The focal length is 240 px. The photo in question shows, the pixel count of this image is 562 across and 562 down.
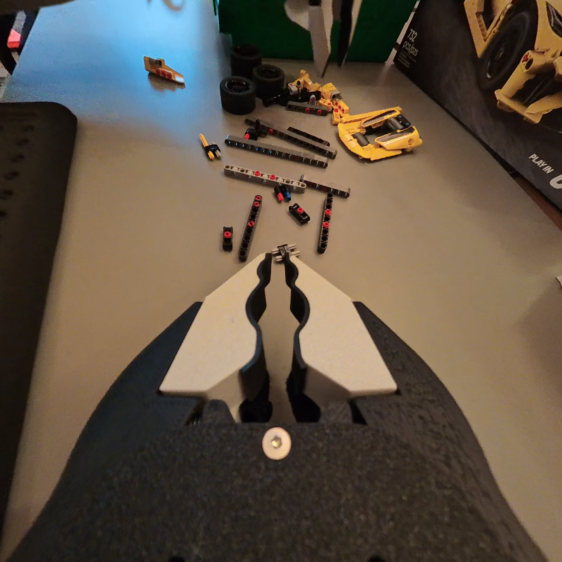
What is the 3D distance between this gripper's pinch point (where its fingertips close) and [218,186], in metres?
0.135

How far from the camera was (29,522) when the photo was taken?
12.0 cm

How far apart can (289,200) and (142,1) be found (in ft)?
1.667

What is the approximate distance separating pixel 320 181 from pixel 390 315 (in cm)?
15.2

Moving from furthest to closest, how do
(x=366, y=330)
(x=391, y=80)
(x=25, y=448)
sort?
(x=391, y=80)
(x=25, y=448)
(x=366, y=330)

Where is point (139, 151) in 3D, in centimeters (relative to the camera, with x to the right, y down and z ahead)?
(-15.0, -13.7, 24.9)

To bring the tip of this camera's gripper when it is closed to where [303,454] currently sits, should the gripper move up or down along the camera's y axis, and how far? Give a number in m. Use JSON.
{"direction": "down", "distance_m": 0.050}

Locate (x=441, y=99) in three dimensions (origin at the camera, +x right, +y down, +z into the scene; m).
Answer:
(0.242, -0.275, 0.356)

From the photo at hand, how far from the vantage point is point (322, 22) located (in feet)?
0.818

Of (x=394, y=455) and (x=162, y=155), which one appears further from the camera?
(x=162, y=155)

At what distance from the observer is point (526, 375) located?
18.5 centimetres

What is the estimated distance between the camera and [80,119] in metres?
0.260

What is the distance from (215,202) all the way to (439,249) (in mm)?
226

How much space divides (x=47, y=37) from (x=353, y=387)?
0.567 meters

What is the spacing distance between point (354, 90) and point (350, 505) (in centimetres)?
46.4

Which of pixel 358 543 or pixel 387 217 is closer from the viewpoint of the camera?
pixel 358 543

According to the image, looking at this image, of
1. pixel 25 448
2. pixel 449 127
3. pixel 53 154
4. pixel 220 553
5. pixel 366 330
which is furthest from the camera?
pixel 449 127

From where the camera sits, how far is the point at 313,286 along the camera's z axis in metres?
0.104

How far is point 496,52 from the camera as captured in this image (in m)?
0.287

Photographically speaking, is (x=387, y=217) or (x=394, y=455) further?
(x=387, y=217)

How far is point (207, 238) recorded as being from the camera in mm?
210

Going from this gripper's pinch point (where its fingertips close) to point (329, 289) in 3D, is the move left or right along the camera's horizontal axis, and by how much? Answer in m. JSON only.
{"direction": "right", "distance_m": 0.022}

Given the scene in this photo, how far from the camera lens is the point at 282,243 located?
217 millimetres

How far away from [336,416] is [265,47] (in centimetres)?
49.2

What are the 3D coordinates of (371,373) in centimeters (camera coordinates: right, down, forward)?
(2.6, 2.7, 6.8)

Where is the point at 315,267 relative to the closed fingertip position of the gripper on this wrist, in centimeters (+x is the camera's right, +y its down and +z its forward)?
(3.1, 0.3, 5.7)

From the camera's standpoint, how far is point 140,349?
0.163 metres
